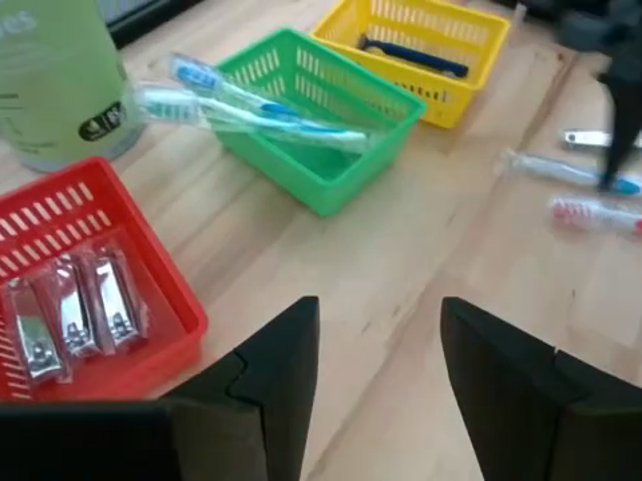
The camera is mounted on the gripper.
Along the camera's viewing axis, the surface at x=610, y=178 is 28.4 centimeters out.
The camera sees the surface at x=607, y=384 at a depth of 6.0 centimeters.
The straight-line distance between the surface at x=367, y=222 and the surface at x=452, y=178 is 8.7 centimeters.
